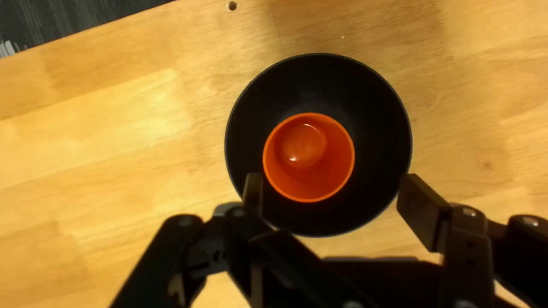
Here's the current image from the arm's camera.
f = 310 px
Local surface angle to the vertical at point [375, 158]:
28°
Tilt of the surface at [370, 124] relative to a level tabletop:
61°
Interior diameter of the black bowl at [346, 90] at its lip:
16.1 centimetres
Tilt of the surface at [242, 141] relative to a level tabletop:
66°
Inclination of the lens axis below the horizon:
81°
